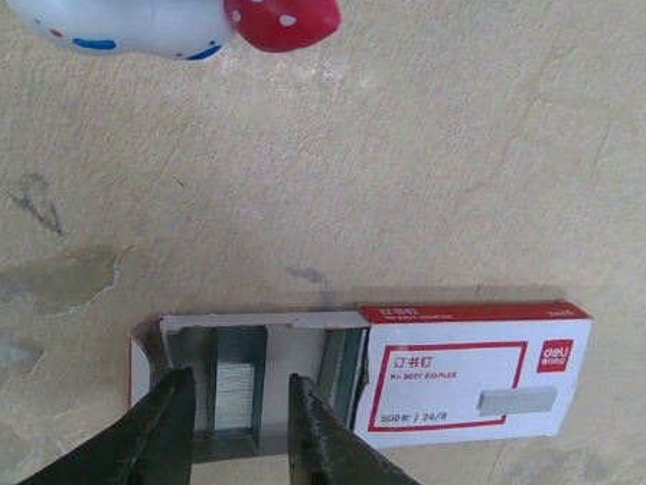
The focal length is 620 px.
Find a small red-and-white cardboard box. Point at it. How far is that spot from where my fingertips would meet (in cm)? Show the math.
Where the fingertips would meet: at (240, 386), depth ≈ 14.8 cm
Small red-and-white cardboard box: at (431, 373), depth ≈ 16.3 cm
Forward = object depth - fingertip depth = 16.3 - 14.8 = 1.5 cm
Right of the fingertips ≈ 5.0 cm
Down from the fingertips ≈ -0.1 cm
Total distance = sqrt(forward^2 + right^2 + down^2) = sqrt(1.5^2 + 5.0^2 + (-0.1)^2) = 5.2 cm
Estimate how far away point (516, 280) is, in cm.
17.3
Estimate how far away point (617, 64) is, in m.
0.15
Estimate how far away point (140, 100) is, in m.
0.13
